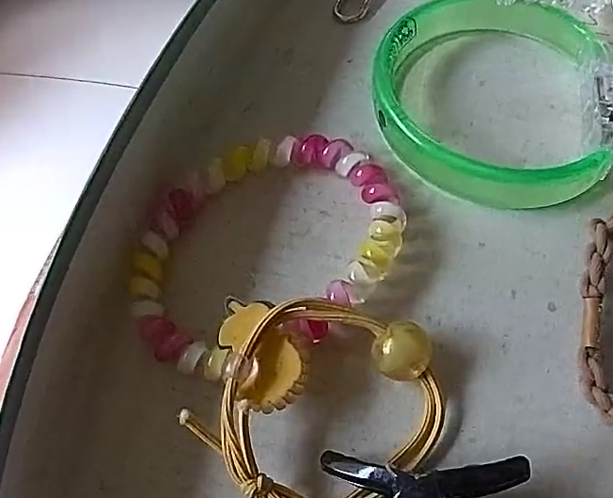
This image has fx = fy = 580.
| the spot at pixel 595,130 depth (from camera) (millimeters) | 148 |
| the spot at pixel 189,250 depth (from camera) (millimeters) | 154 |
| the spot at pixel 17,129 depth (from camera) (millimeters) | 1011 |
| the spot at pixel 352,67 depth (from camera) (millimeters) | 177 |
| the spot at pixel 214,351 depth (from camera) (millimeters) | 132 |
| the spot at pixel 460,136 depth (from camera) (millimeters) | 161 |
